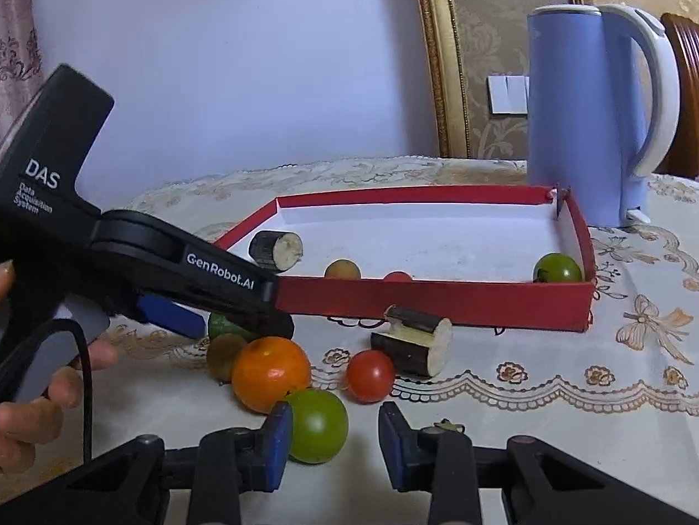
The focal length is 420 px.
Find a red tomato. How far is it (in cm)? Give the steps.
Pixel: (369, 377)
Edge pixels: (364, 404), (376, 350)
Size in pixels = √((376 - 364)² + (404 - 350)²) = 55 px
Physical size ≈ 2.9 cm
Depth = focal length · physical size / size in pixels = 420 · 2.9 / 55 = 22.1 cm
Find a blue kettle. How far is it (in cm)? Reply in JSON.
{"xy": [590, 110], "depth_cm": 30.9}
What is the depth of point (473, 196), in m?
0.390
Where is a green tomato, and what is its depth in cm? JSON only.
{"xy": [317, 426], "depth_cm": 17.8}
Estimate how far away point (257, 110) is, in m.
1.008
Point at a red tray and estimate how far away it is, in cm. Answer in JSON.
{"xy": [429, 298], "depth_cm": 25.6}
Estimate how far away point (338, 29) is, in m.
0.859
